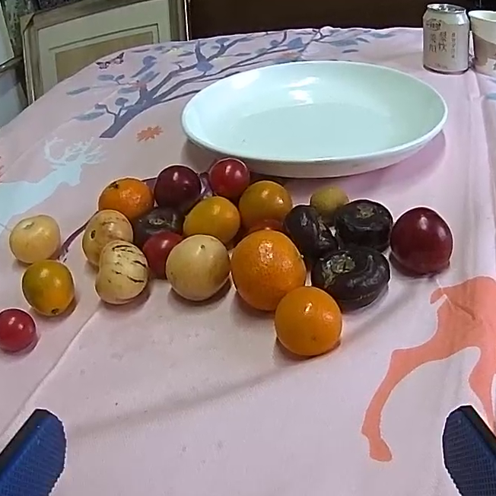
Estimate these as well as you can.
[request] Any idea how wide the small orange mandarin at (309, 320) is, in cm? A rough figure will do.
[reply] Around 4 cm.
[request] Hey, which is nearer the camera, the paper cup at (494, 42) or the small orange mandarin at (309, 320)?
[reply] The small orange mandarin.
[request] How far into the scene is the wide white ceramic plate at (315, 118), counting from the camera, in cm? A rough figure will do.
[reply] Around 46 cm.
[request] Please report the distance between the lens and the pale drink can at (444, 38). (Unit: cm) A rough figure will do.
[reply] Around 52 cm.
